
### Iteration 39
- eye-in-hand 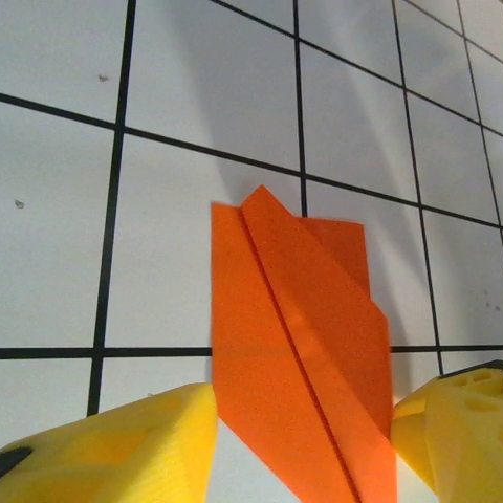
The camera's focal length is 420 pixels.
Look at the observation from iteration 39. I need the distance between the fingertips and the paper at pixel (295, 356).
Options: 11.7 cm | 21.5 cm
11.7 cm


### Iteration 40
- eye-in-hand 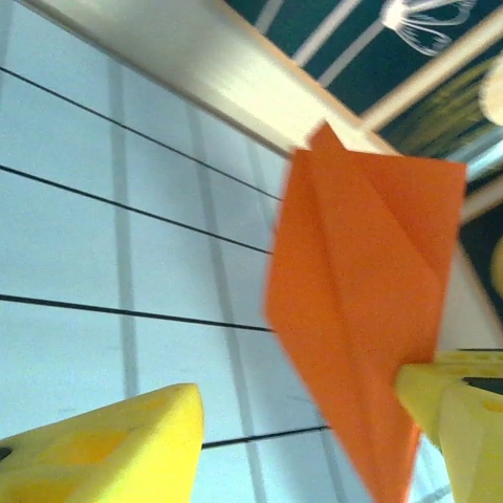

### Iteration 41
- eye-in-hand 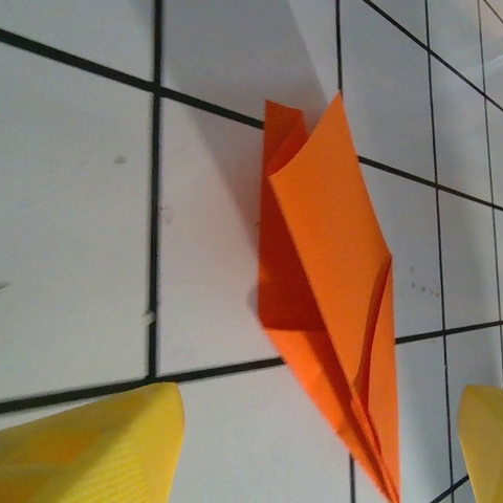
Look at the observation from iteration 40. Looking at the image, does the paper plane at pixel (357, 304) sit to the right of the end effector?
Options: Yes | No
Yes

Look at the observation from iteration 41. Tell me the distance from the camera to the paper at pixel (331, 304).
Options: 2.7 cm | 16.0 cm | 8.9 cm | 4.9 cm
16.0 cm

